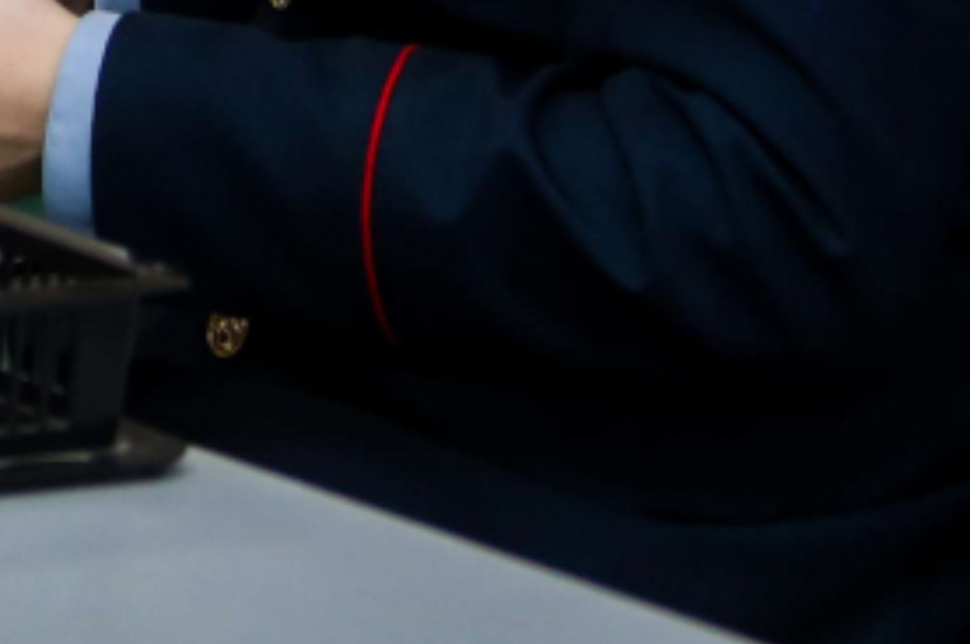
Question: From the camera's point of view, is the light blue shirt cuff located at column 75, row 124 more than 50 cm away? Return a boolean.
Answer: True

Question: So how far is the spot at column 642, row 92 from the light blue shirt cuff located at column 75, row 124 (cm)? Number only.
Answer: 17.1

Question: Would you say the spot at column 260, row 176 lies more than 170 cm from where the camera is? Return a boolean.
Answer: False

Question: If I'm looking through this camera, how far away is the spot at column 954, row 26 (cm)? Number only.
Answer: 113.2

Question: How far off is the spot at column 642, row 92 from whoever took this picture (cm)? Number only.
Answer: 114.7

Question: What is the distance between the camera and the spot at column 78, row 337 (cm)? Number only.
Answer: 102.0

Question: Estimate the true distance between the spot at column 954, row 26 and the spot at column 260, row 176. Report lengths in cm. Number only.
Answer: 20.6

